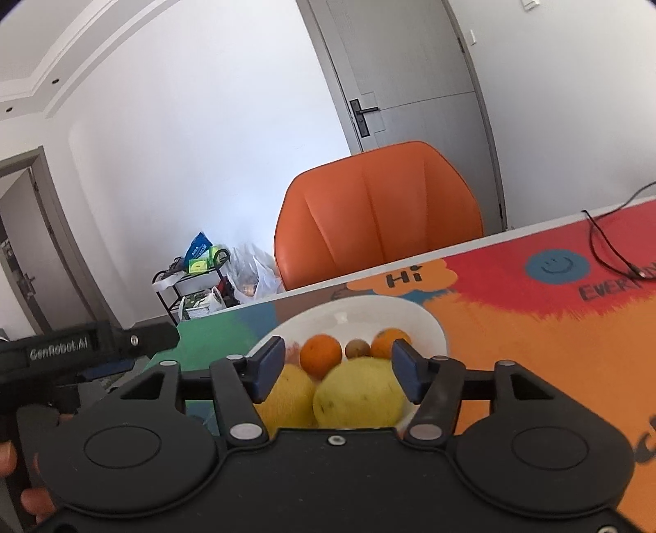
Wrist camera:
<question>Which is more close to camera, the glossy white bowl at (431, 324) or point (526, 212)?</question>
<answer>The glossy white bowl at (431, 324)</answer>
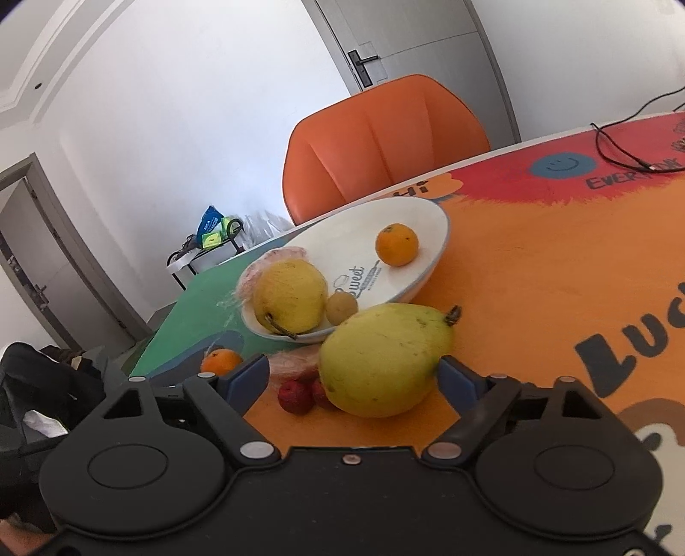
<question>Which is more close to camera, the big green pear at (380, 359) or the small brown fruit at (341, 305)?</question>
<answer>The big green pear</answer>
